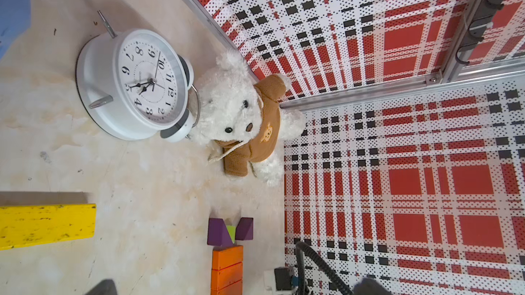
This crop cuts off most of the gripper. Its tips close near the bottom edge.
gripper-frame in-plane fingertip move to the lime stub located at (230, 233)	left: 1 cm; down: 24 cm
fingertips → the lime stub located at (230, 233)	37 cm
